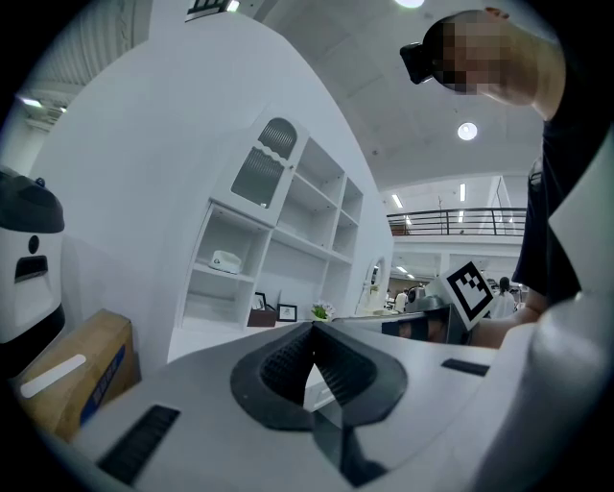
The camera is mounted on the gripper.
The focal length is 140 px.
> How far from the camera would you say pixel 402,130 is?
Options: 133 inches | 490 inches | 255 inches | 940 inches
133 inches
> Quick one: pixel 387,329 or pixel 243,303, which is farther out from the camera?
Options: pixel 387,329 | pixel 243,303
pixel 243,303
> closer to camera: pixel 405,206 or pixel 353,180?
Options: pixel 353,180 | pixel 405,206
pixel 353,180
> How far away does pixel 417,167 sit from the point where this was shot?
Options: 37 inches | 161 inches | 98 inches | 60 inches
161 inches
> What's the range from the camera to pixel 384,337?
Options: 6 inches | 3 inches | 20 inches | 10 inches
3 inches
